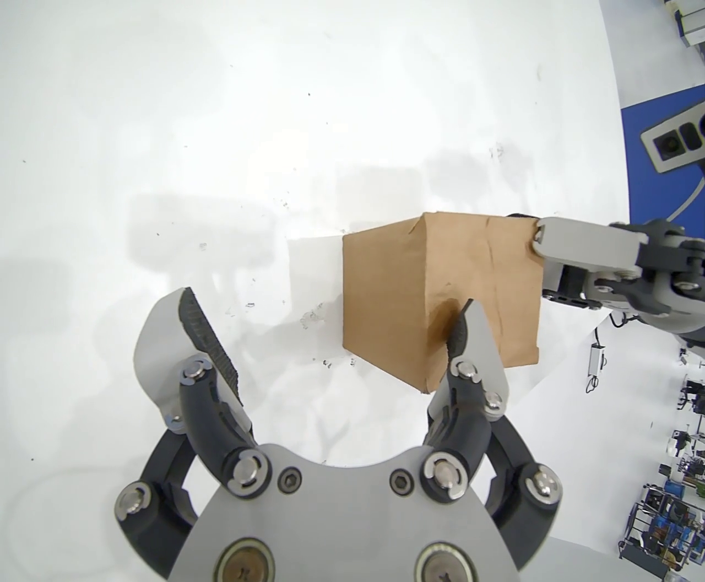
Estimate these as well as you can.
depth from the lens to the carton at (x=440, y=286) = 5 inches
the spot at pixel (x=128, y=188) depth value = 5 inches
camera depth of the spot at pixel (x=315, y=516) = 2 inches
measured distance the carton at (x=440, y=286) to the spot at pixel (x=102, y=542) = 8 inches
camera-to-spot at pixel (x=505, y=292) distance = 5 inches
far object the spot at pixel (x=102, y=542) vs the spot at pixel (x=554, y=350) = the spot at pixel (x=554, y=350)
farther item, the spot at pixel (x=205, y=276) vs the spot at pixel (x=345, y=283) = the spot at pixel (x=345, y=283)
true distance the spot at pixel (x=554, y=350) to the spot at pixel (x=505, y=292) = 12 inches
